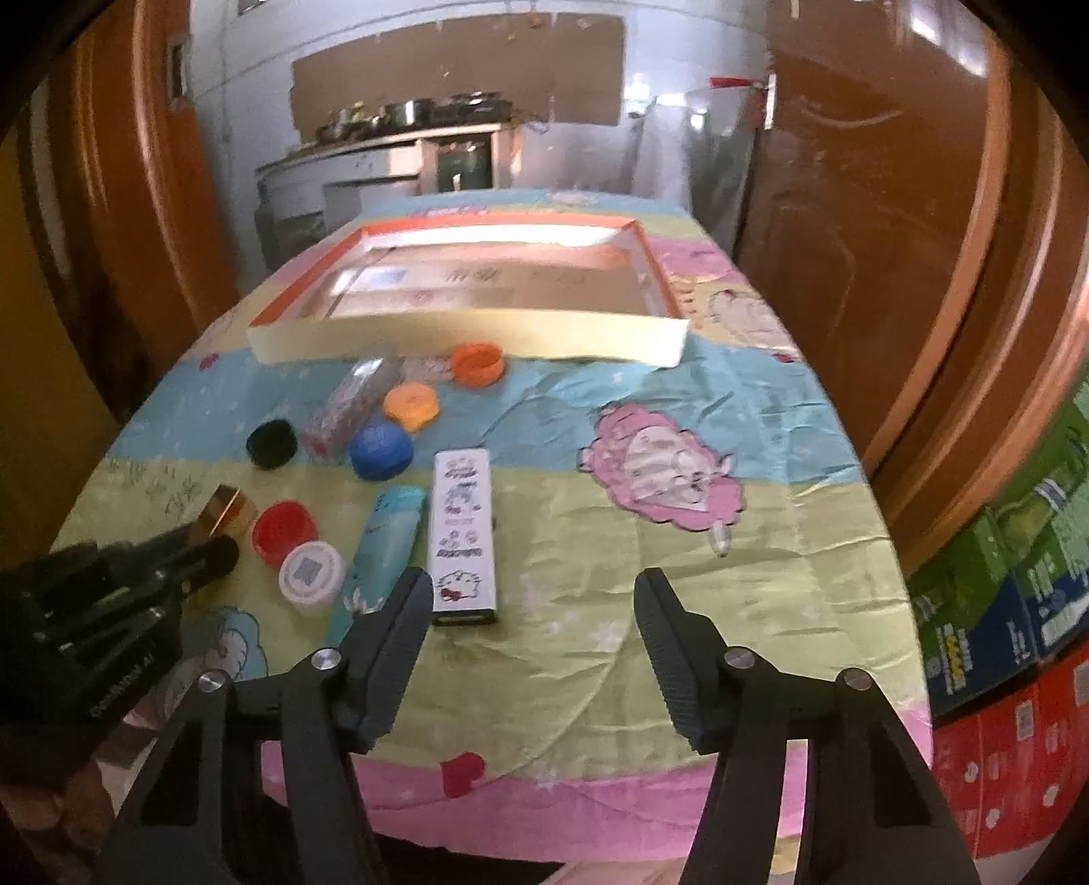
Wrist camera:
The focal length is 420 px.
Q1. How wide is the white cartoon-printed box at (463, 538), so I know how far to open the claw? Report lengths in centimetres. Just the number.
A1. 2.5

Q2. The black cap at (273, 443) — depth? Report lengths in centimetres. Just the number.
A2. 19.4

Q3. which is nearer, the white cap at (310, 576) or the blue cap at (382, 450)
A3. white cap

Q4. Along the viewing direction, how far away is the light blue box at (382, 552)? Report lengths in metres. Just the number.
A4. 0.152

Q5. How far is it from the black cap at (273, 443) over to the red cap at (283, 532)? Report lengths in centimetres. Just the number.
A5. 6.3

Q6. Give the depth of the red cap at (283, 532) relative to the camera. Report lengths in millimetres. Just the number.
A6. 158

